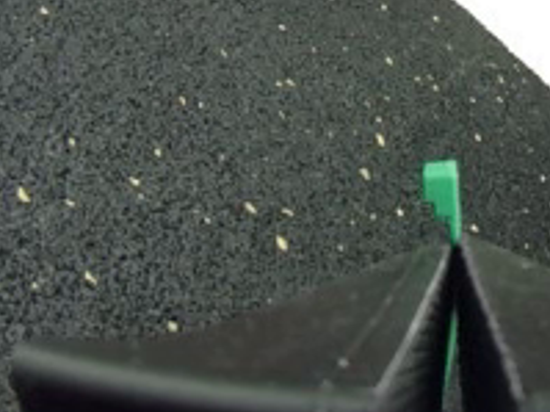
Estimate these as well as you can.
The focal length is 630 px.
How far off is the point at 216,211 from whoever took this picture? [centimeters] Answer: 26.1 centimeters.
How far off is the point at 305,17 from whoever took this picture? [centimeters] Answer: 33.3 centimeters.
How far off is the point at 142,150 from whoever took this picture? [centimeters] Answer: 25.4 centimeters.
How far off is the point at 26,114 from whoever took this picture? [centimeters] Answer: 23.3 centimeters.
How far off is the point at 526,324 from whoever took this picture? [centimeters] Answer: 5.9 centimeters.
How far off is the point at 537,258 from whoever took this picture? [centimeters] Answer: 35.0 centimeters.
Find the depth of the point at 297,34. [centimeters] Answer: 32.4 centimeters.
